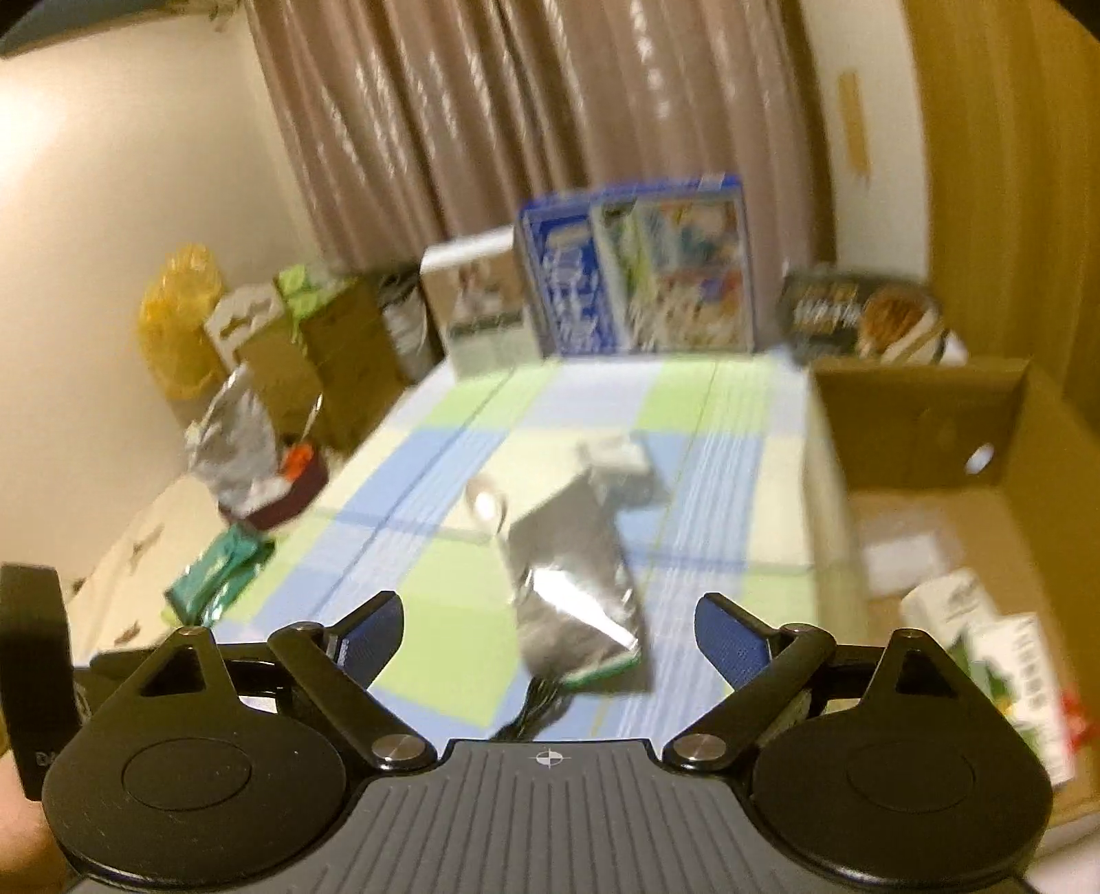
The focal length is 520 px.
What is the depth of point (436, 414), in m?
0.684
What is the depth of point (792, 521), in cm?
39.5
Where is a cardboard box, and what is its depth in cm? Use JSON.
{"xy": [918, 439], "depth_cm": 34.1}
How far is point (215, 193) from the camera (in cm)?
139.9
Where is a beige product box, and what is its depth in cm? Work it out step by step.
Position in the image: (471, 280)
Endpoints: (433, 315), (526, 293)
Span in pixels = √((526 − 433)² + (315 − 293)²) = 96 px
Actual span ≈ 13.1 cm
Depth = focal length × actual span / span in pixels = 520 × 13.1 / 96 = 71.0 cm
